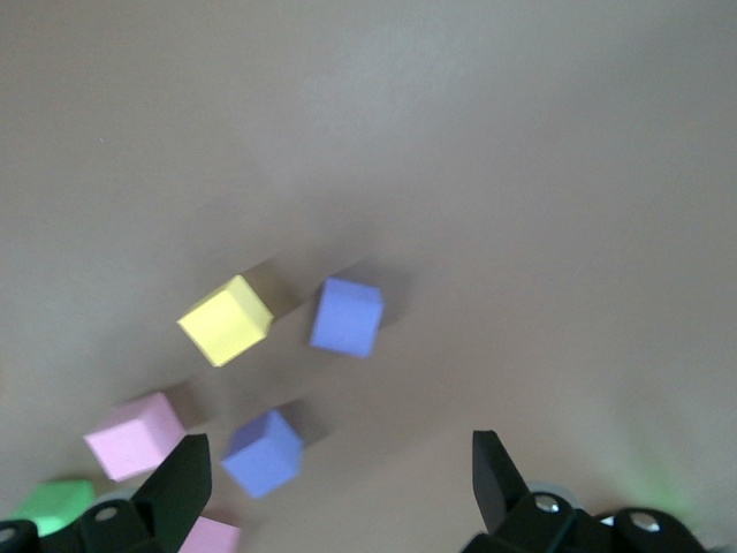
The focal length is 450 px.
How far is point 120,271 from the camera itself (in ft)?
1.597

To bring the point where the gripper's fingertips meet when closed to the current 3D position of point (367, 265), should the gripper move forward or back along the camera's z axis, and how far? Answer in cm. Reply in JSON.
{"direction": "forward", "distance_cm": 33.8}

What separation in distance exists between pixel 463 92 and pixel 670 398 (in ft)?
1.534

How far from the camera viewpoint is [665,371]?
561 millimetres

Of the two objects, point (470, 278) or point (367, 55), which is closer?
point (367, 55)

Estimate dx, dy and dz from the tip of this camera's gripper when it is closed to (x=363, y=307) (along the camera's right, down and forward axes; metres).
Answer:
(0.003, -0.031, 0.287)

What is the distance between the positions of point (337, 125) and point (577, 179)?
10.56 inches

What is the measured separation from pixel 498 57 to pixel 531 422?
17.06 inches

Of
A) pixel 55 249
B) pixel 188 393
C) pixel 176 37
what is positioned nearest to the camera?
pixel 176 37

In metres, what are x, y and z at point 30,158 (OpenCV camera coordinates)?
(-0.349, -0.123, 0.452)

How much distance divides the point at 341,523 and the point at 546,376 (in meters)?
0.333

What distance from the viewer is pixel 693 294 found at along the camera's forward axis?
0.535 meters

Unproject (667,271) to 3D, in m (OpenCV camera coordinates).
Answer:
(0.352, -0.008, 0.525)

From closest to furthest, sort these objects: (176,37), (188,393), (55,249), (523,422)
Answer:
(176,37)
(55,249)
(188,393)
(523,422)

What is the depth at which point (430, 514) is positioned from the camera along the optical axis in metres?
0.597

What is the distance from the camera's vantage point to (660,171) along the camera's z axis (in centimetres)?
49.2

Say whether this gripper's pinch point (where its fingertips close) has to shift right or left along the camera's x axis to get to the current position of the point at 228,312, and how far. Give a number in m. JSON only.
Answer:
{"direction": "left", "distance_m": 0.131}

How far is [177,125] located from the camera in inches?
17.77

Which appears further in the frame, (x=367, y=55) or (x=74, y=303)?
(x=74, y=303)

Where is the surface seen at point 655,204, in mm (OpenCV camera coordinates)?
(324, -84, 502)

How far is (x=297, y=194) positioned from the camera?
47.7 cm

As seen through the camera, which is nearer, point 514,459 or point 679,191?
point 679,191

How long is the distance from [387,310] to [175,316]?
241 mm

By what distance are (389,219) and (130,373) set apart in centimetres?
35.1

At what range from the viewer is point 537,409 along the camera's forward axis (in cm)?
56.4

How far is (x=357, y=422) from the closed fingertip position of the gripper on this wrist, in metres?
0.408

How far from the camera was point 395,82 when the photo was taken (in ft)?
1.484
